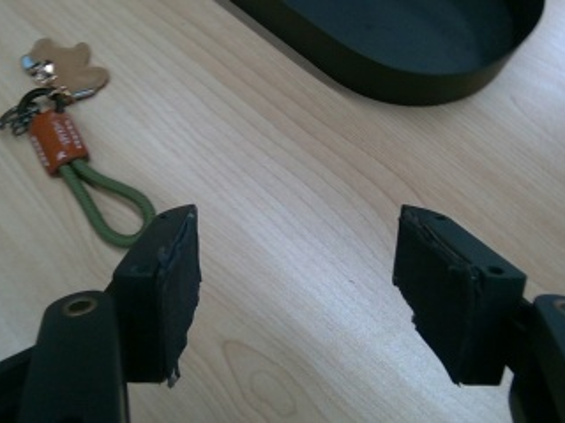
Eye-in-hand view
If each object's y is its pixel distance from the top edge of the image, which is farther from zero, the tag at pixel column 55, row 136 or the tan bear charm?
the tag
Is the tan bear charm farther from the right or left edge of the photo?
right
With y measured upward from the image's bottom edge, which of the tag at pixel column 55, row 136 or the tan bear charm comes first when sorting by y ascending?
the tag
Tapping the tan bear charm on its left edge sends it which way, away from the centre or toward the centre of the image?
toward the centre
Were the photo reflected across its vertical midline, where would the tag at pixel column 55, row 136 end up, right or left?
right
